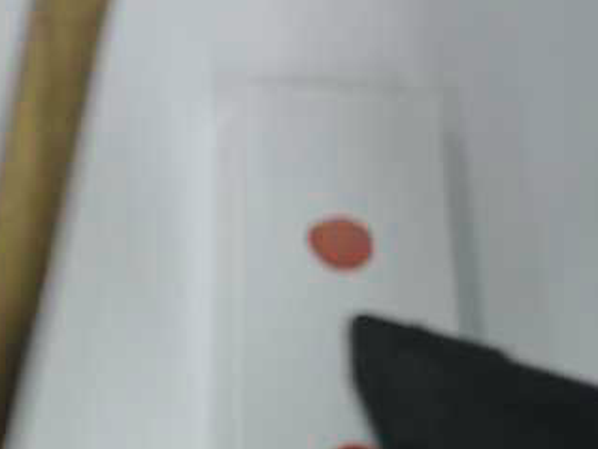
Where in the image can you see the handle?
[44, 178]

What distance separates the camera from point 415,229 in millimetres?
313

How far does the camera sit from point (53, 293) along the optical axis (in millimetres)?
317

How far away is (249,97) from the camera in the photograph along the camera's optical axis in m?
0.326

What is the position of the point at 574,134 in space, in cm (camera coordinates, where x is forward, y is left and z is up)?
(36.3, -7.9, 2.6)

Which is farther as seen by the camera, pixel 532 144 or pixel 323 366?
pixel 532 144

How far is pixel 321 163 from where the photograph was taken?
319 mm

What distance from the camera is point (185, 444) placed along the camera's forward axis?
0.993 feet

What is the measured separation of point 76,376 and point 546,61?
0.169 metres

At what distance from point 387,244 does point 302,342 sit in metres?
0.034

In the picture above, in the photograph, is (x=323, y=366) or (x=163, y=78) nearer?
(x=323, y=366)

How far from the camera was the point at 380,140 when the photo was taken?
1.063 feet

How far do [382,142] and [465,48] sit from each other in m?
0.064

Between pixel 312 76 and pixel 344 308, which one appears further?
pixel 312 76

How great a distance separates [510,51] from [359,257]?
101 millimetres

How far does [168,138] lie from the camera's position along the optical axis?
34.3 cm

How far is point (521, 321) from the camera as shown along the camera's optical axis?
0.332 metres

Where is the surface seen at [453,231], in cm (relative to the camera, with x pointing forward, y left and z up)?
(34.2, -4.2, -0.2)
